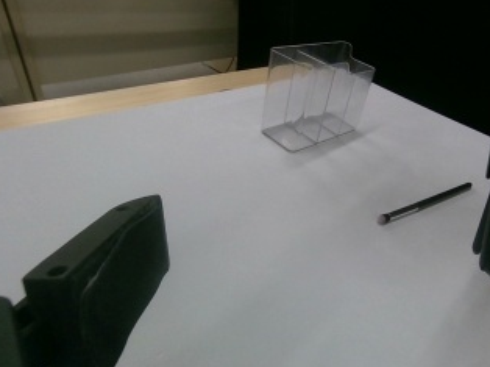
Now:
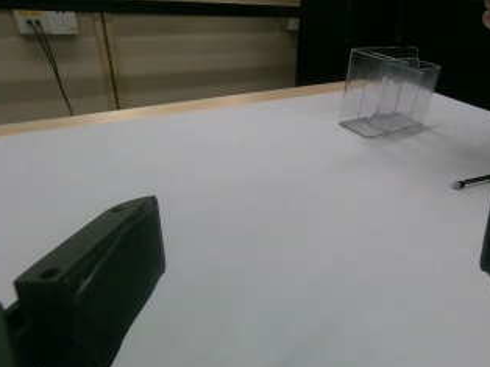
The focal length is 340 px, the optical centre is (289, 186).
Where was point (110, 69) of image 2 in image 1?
[10, 27]
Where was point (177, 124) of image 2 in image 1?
[53, 137]
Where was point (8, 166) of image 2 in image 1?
out of view
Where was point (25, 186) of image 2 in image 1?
out of view
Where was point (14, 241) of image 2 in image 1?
out of view
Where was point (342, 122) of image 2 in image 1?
[265, 129]
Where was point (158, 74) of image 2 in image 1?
[76, 35]
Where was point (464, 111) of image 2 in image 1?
[402, 110]
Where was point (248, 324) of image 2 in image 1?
out of view
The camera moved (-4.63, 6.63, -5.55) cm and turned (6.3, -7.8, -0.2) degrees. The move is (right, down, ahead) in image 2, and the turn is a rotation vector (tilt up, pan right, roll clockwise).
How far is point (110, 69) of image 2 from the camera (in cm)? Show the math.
In image 1: (10, 27)
Lens distortion: small
Corrected for the turn = (10, 27) rotated by (-6.3, 7.8, 0.2) degrees = (90, 82)
Disparity in x = 90 - 110 = -20 px
Pixels from centre = 90 - 289 = -199 px
Depth = (focal length * move right - pixels from centre * move ahead) / disparity = (340 * (-4.63) - (-199) * (-5.55)) / (-20) = (-1574.2 - 1104.45) / (-20) = -2678.65 / (-20) = 133.9 cm
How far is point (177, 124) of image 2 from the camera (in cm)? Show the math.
In image 1: (53, 137)
Lens distortion: small
Corrected for the turn = (53, 137) rotated by (-6.3, 7.8, 0.2) degrees = (118, 176)
Disparity in x = 118 - 177 = -59 px
Pixels from centre = 118 - 289 = -171 px
Depth = (focal length * move right - pixels from centre * move ahead) / disparity = (340 * (-4.63) - (-171) * (-5.55)) / (-59) = (-1574.2 - 949.05) / (-59) = -2523.25 / (-59) = 42.8 cm
